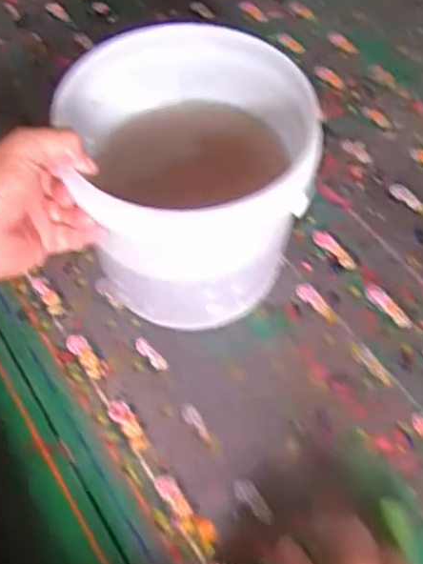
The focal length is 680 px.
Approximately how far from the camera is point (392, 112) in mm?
766

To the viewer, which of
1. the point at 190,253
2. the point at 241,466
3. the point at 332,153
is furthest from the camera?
the point at 332,153

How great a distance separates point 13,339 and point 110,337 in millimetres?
89

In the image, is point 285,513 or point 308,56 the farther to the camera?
point 308,56

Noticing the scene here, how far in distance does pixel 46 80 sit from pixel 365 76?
16.13 inches

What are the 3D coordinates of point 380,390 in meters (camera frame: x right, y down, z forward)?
(0.147, 0.093, 0.595)

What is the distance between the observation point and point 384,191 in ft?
2.31

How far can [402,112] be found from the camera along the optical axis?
2.519 ft

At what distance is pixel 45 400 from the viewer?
0.59m

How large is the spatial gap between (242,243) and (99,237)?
10.6cm

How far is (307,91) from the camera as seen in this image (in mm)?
573

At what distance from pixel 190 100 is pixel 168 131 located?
0.05 m

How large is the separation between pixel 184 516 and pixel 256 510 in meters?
0.06

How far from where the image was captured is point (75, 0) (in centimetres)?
90.8

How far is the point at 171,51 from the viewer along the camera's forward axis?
1.845ft

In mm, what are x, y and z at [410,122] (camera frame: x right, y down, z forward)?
(225, -181, 762)

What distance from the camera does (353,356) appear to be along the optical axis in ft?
2.00

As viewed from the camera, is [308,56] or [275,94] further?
[308,56]

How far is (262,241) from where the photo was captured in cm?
50.5

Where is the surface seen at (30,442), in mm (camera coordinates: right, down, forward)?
(-149, 132, 565)

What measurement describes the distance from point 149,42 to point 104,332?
0.26 m

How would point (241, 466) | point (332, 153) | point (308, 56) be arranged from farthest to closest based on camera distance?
point (308, 56) > point (332, 153) > point (241, 466)
